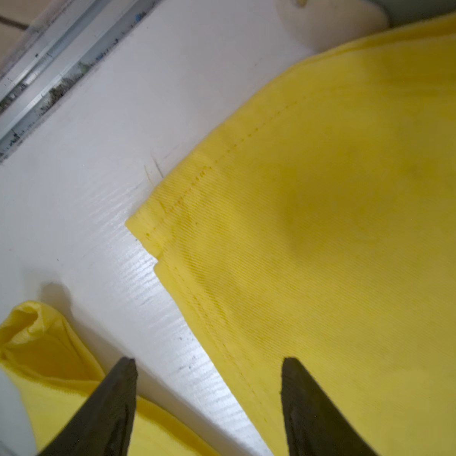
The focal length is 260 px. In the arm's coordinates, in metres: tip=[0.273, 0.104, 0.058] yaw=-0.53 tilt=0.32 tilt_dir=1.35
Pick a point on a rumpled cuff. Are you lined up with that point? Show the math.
Rumpled cuff: pixel (35, 339)
Where the gripper would land: (218, 309)
Gap right in the picture ≈ -0.105 m
Gap up in the picture ≈ -0.019 m
Picture right, in the arm's axes = (cos(yaw), sin(yaw)) = (cos(-0.53), sin(-0.53)) = (0.863, -0.506)
Picture up, in the arm's axes = (-sin(yaw), cos(yaw)) = (0.506, 0.863)
Move = gap right × picture right + gap up × picture up = -0.105 × (0.863, -0.506) + (-0.019) × (0.506, 0.863) = (-0.100, 0.037) m
New position = tip + move = (0.273, 0.104) + (-0.100, 0.037) = (0.173, 0.141) m
Distance to move = √((-0.100)² + 0.037²) = 0.107 m
Lined up (within 0.02 m)? 0.107 ≥ 0.02, so no
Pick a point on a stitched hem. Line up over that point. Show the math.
Stitched hem: pixel (186, 182)
Where the gripper would land: (218, 309)
Gap right in the picture ≈ -0.016 m
Gap up in the picture ≈ 0.066 m
Picture right, in the arm's axes = (cos(yaw), sin(yaw)) = (cos(-0.53), sin(-0.53)) = (0.863, -0.506)
Picture up, in the arm's axes = (-sin(yaw), cos(yaw)) = (0.506, 0.863)
Move = gap right × picture right + gap up × picture up = -0.016 × (0.863, -0.506) + 0.066 × (0.506, 0.863) = (0.020, 0.065) m
New position = tip + move = (0.273, 0.104) + (0.020, 0.065) = (0.293, 0.169) m
Distance to move = √(0.020² + 0.065²) = 0.068 m
Lined up before moving (within 0.02 m)? 0.068 ≥ 0.02, so no
